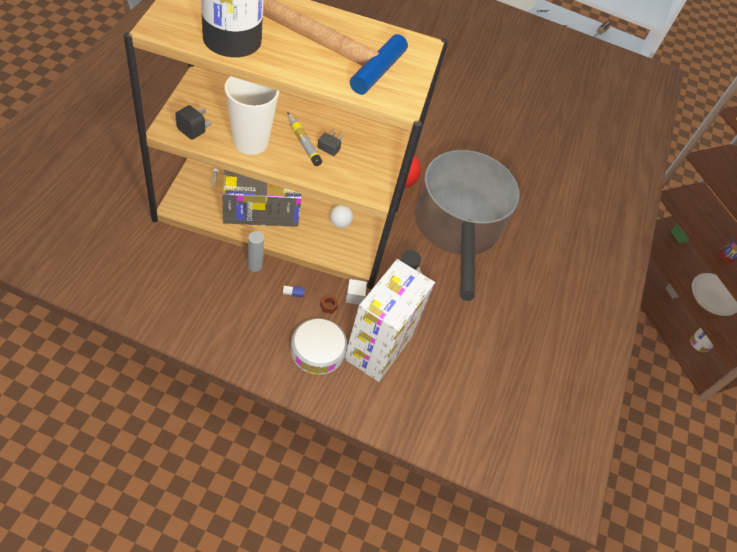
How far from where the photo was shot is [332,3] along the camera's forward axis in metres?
1.613

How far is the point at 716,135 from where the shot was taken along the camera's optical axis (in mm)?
2816

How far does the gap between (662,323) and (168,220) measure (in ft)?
5.463

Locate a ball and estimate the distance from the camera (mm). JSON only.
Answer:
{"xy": [341, 216], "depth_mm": 1190}

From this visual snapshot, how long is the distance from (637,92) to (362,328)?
1003 millimetres

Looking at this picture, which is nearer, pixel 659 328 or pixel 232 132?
pixel 232 132

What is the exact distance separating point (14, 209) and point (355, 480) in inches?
41.33

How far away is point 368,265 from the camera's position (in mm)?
1185

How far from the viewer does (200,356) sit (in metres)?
1.058

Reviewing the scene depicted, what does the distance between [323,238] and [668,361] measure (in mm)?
1415

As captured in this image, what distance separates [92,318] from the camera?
3.495 feet

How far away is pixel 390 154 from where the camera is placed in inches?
42.94

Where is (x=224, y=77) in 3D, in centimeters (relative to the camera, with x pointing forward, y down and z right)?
(112.9, -32.1, -23.4)

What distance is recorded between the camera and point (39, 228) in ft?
3.745

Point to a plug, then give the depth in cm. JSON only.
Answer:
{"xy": [329, 143], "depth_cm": 105.3}

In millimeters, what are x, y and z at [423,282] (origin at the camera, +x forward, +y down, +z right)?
(1002, 10, 79)

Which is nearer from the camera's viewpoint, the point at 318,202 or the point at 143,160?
the point at 143,160

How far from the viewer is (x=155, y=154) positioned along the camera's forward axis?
1270mm
